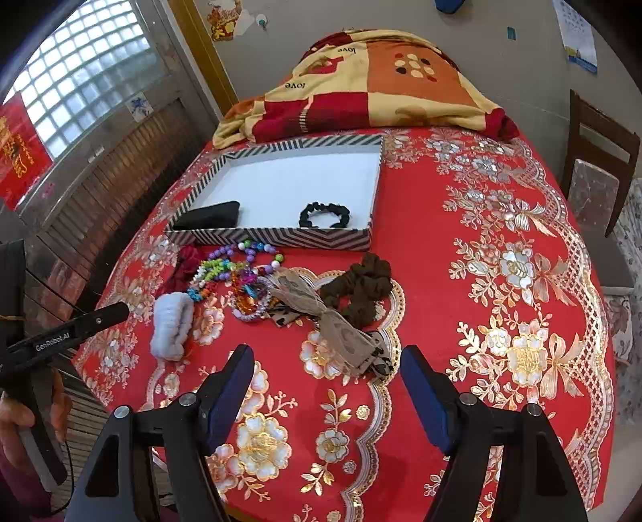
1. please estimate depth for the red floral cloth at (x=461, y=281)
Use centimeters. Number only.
22.7
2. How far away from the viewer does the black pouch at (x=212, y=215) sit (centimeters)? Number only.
33.9
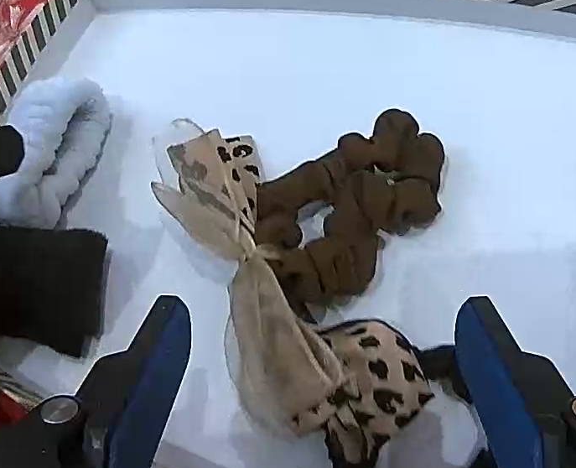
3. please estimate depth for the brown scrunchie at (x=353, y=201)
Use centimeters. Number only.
18.3
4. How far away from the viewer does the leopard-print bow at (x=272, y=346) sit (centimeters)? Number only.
15.6
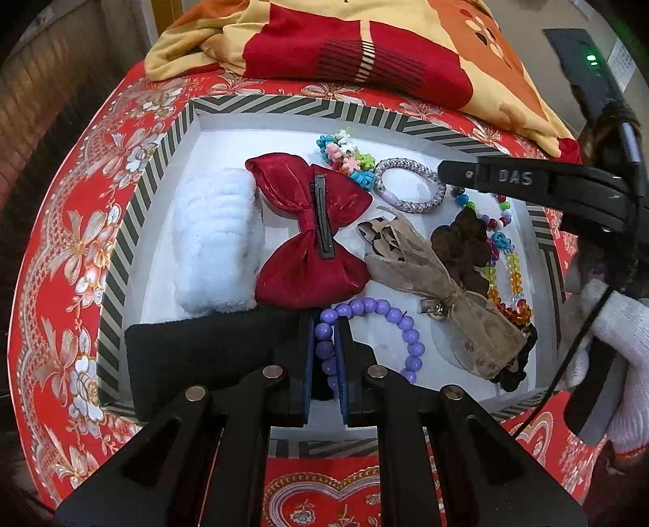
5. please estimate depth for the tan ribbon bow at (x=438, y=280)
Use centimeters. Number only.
12.9
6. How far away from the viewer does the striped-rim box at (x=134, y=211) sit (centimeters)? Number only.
12.0
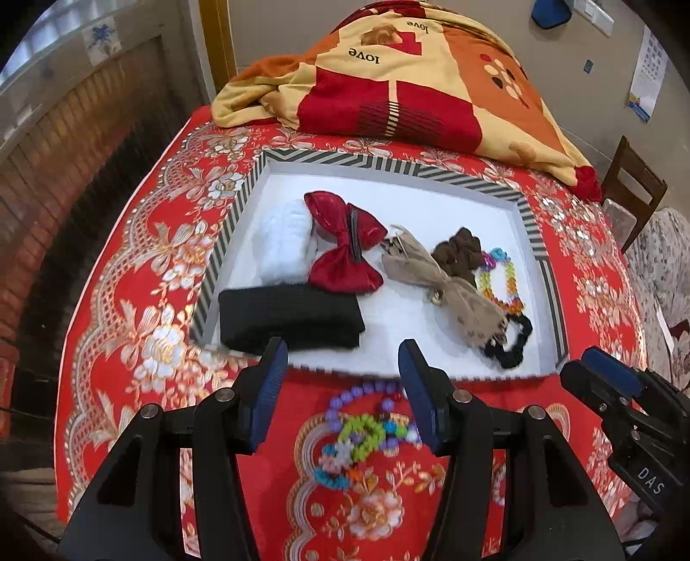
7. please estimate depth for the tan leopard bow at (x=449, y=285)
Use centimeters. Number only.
20.7
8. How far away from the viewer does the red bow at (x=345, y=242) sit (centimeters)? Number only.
22.4
